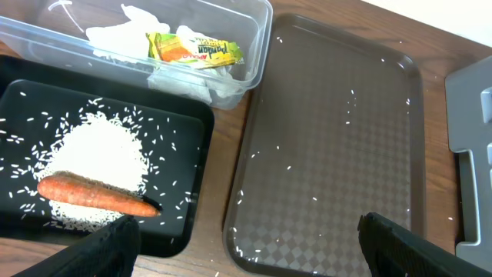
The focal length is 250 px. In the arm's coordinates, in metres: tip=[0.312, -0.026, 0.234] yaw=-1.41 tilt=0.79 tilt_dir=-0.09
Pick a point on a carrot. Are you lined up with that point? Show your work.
Carrot: pixel (65, 188)
Spot straight below the gripper: (200, 219)
Error right in the picture ≈ -0.151 m
Error up in the picture ≈ 0.032 m
Picture right, in the arm's axes = (cos(yaw), sin(yaw)) = (cos(-1.41), sin(-1.41)) = (0.160, -0.987)
Picture up, in the arm's axes = (-sin(yaw), cos(yaw)) = (0.987, 0.160)
Move = error right × picture right + error up × picture up = -0.151 × (0.160, -0.987) + 0.032 × (0.987, 0.160) = (0.007, 0.154) m
Goal = tip + move = (0.312, -0.026) + (0.007, 0.154) = (0.319, 0.128) m
Distance to move = √(0.007² + 0.154²) = 0.154 m
Lined up (within 0.02 m)? 0.154 ≥ 0.02, so no
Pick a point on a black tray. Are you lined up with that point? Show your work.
Black tray: pixel (58, 89)
Spot straight below the gripper: (200, 219)
Error right in the picture ≈ -0.193 m
Error up in the picture ≈ 0.159 m
Picture right, in the arm's axes = (cos(yaw), sin(yaw)) = (cos(-1.41), sin(-1.41)) = (0.160, -0.987)
Picture up, in the arm's axes = (-sin(yaw), cos(yaw)) = (0.987, 0.160)
Move = error right × picture right + error up × picture up = -0.193 × (0.160, -0.987) + 0.159 × (0.987, 0.160) = (0.126, 0.216) m
Goal = tip + move = (0.312, -0.026) + (0.126, 0.216) = (0.438, 0.190) m
Distance to move = √(0.126² + 0.216²) = 0.250 m
Lined up (within 0.02 m)? 0.250 ≥ 0.02, so no
